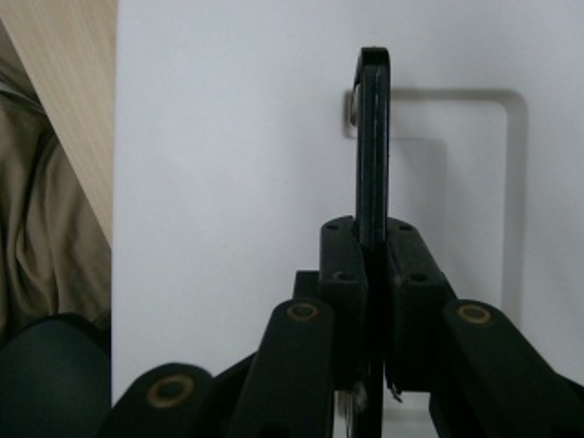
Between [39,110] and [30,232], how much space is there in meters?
0.128

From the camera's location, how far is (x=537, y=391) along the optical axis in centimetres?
5.0

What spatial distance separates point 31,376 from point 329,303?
0.282 m

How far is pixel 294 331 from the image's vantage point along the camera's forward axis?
2.66 inches

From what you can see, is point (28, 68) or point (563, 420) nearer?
point (563, 420)

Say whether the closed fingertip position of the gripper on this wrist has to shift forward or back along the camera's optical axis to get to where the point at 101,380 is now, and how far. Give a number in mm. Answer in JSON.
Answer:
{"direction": "forward", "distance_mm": 167}

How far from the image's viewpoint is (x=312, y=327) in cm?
6.8

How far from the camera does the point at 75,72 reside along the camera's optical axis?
12.27 inches

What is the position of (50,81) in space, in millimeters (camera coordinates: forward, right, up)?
(313, -181, 104)

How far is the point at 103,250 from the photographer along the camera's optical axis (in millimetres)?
399

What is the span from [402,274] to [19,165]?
1.380ft

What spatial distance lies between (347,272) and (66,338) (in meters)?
0.264

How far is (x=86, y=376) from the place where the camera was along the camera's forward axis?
27.8 centimetres

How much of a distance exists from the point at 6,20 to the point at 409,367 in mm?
383

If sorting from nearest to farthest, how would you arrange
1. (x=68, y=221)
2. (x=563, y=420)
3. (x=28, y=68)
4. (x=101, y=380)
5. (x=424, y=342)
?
(x=563, y=420), (x=424, y=342), (x=101, y=380), (x=28, y=68), (x=68, y=221)

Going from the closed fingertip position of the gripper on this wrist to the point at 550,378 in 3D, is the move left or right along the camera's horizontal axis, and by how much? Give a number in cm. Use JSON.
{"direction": "right", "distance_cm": 1.7}

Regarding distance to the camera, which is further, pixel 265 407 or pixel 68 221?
pixel 68 221

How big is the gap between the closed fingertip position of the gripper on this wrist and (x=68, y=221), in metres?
0.361

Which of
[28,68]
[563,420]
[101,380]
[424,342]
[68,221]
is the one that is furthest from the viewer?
[68,221]

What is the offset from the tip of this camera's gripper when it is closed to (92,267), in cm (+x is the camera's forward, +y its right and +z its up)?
(29.1, -21.2, -4.1)

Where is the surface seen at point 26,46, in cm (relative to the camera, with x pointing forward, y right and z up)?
(31.5, -19.9, 13.0)

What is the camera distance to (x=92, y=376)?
0.278 m

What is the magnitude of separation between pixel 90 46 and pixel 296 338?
0.326 m

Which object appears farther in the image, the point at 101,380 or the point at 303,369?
the point at 101,380

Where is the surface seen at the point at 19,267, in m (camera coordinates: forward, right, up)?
(0.399, -0.258, -0.046)

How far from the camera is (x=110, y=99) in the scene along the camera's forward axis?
0.308 meters

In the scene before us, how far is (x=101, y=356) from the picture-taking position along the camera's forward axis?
0.915 ft
